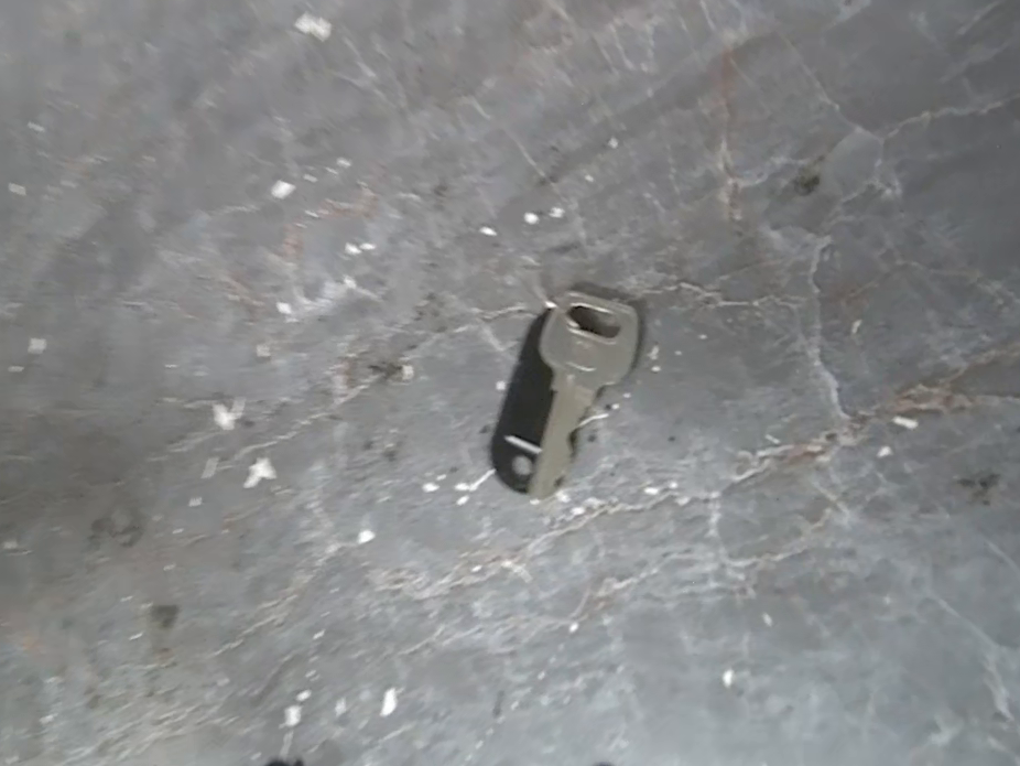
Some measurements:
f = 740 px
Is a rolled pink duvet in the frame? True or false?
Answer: False
Confirm or deny: the keys is wider than 1.3 cm. True or false?
Answer: True
